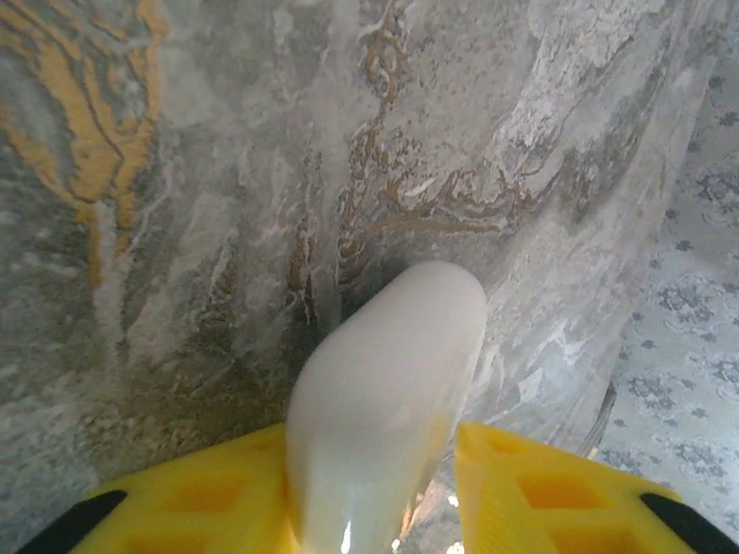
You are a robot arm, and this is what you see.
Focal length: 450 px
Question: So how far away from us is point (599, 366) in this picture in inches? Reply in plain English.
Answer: Depth: 14.3 inches.

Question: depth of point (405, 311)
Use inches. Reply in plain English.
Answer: 3.0 inches.

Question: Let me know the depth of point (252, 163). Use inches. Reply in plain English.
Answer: Close to 2.6 inches.

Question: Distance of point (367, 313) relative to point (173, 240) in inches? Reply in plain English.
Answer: The distance is about 1.2 inches.

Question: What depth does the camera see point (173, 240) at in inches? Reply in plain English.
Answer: 2.4 inches or so.

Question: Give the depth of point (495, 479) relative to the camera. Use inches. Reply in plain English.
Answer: 2.6 inches, roughly.

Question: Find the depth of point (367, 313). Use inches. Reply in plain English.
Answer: I'd say 3.0 inches.

